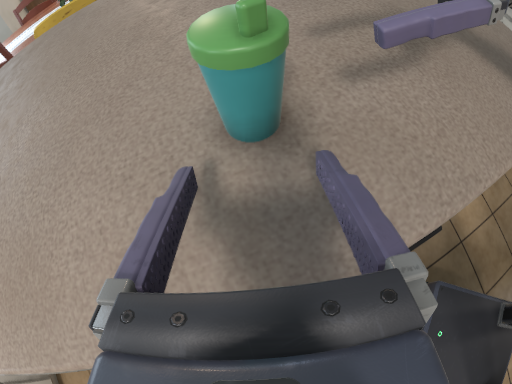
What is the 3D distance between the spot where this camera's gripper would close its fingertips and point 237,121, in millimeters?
54

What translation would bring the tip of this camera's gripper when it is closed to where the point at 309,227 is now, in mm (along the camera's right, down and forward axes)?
(42, 42, 25)

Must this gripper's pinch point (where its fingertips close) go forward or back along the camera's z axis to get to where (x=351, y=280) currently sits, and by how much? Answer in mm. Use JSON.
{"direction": "back", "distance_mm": 108}

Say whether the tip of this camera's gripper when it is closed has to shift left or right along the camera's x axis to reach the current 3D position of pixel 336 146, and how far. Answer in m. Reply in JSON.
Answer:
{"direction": "right", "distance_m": 0.073}

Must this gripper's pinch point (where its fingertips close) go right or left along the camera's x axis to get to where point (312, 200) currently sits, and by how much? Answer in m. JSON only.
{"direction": "right", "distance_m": 0.046}

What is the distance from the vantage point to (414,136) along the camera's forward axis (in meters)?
0.217

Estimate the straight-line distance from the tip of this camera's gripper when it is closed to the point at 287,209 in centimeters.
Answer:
5.0

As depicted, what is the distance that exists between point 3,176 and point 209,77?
374 mm

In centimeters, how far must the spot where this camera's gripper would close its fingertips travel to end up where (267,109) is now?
5.5

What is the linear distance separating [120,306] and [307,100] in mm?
240

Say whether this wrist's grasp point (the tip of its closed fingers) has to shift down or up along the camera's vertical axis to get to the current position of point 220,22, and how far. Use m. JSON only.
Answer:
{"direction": "up", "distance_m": 0.093}

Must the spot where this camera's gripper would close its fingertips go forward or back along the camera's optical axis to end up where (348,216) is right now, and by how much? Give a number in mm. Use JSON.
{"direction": "back", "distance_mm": 64}

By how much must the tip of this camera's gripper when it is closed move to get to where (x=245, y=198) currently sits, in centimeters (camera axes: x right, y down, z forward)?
(-0.8, 2.0, 3.9)

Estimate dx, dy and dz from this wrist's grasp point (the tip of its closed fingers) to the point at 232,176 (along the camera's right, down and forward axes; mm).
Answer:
(-19, 2, 48)

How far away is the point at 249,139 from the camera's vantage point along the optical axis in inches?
8.81

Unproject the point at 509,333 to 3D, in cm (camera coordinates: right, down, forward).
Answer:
(106.2, 59.3, 56.7)

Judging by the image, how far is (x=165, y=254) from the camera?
0.343 ft

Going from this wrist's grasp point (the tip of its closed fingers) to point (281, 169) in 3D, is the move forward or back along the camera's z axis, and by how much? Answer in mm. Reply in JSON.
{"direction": "forward", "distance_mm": 47}

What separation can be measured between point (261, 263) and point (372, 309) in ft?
0.451

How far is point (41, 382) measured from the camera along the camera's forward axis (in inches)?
27.07
